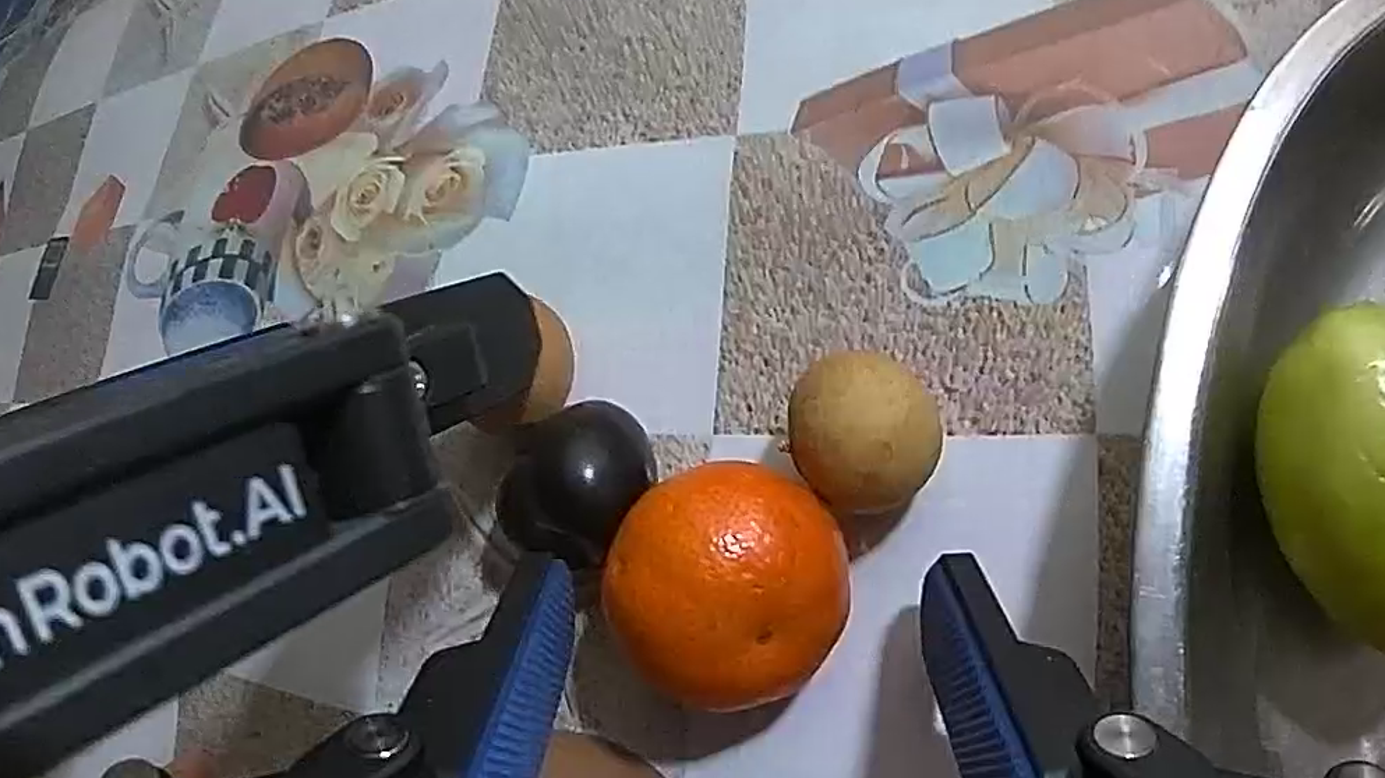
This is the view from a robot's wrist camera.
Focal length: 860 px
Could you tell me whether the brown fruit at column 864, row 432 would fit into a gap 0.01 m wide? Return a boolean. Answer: false
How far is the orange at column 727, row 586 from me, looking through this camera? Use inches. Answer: 4 in
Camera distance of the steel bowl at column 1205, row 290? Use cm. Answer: 10 cm
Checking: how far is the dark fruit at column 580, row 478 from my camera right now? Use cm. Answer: 13 cm
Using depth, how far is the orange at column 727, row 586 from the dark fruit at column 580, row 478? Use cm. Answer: 3 cm
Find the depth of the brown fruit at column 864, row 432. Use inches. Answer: 5 in
